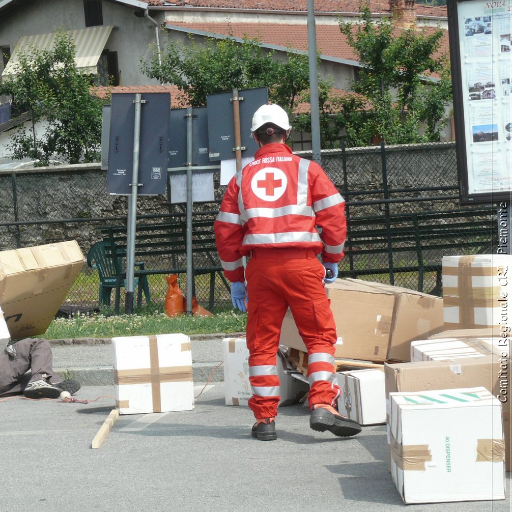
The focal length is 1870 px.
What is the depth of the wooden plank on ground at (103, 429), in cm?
1338.3
